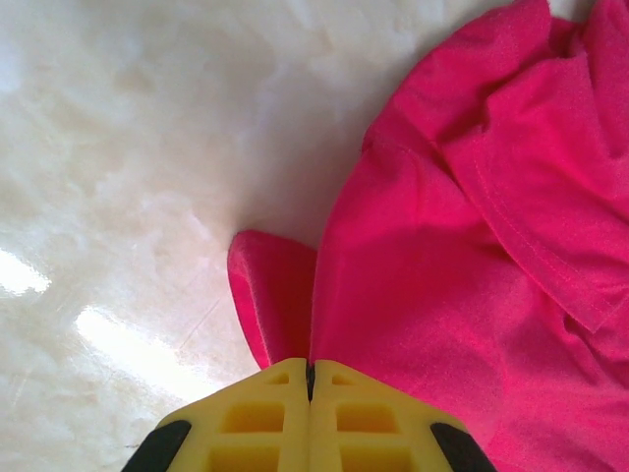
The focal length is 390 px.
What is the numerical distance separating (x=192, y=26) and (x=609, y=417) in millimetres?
303

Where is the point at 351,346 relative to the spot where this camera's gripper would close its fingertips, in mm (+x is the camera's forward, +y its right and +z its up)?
(65, 17, -10)

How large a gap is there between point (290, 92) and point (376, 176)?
52 millimetres

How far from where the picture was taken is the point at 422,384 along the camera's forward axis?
0.549 ft

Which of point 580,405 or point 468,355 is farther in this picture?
point 580,405

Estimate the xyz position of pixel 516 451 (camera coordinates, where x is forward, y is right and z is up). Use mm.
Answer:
(221, 121, -123)

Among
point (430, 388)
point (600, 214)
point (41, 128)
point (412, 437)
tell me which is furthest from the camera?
point (600, 214)

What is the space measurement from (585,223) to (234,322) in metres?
0.19

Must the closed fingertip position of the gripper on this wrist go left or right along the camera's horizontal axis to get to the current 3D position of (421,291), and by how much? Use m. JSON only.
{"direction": "right", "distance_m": 0.051}

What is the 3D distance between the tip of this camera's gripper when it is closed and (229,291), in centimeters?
9.3

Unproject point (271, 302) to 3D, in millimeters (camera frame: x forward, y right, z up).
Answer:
(147, -14, -24)

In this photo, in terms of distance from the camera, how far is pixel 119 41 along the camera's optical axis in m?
0.14

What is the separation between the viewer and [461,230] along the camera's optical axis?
7.51 inches

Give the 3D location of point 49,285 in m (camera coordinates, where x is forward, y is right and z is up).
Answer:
(0.155, -0.105, -0.019)

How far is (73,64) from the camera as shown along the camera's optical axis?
14.0 cm

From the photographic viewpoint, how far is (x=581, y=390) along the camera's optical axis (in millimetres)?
212

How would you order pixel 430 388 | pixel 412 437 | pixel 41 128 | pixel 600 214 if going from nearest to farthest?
pixel 412 437, pixel 41 128, pixel 430 388, pixel 600 214

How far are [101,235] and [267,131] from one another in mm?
81

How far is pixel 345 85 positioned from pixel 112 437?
0.634 feet

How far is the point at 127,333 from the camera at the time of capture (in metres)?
0.17

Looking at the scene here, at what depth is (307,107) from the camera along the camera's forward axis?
0.552 ft

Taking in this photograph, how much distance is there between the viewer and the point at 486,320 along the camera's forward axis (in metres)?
0.19

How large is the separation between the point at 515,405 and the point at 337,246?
14.3cm

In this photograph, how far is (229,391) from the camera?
0.07m

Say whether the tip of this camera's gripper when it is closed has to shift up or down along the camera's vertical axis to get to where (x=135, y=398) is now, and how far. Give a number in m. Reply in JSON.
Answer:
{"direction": "down", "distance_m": 0.039}

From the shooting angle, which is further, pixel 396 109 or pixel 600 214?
pixel 600 214

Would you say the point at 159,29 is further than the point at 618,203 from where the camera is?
No
